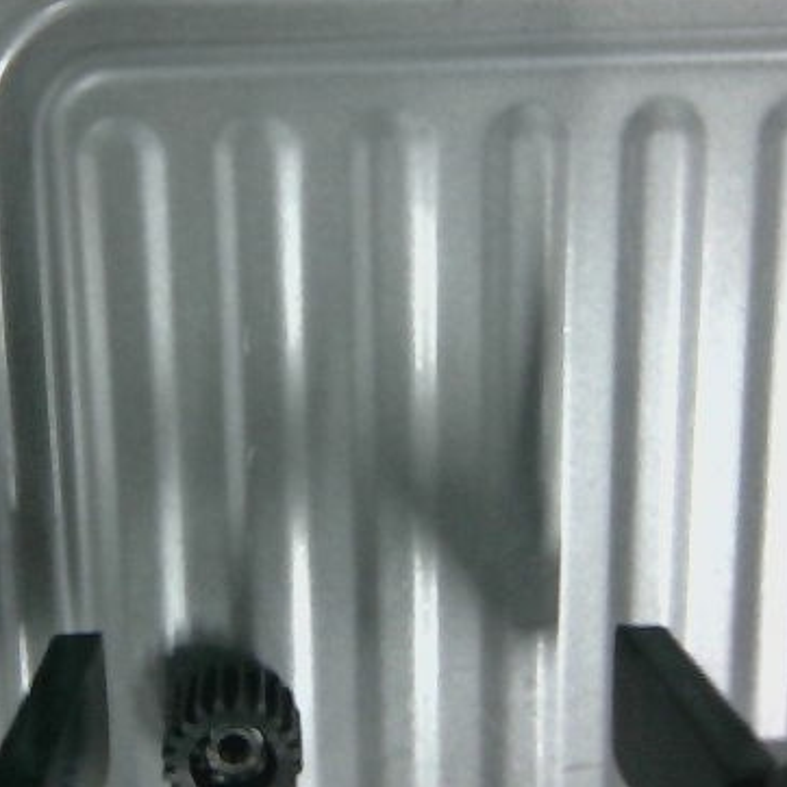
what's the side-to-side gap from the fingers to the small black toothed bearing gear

left by 2.0 centimetres

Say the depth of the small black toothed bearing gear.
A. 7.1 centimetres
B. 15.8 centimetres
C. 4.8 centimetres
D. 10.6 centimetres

B

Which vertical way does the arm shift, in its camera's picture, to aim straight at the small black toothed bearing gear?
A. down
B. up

A

